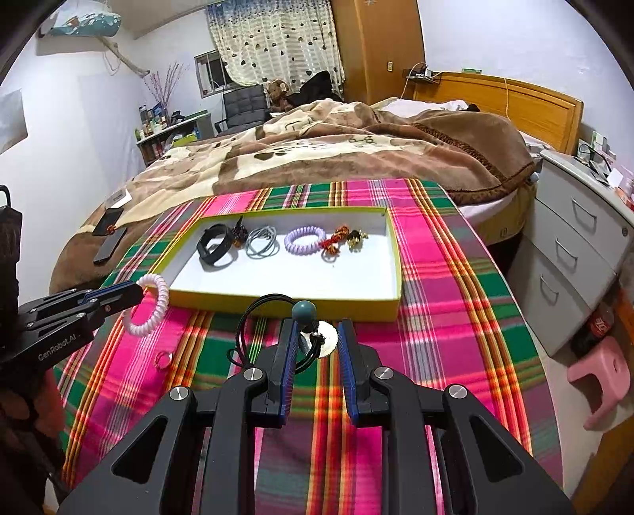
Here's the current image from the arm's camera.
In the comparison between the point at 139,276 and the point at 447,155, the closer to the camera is the point at 139,276.
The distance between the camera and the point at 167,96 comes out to 183 centimetres.
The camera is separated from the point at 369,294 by 24 centimetres.
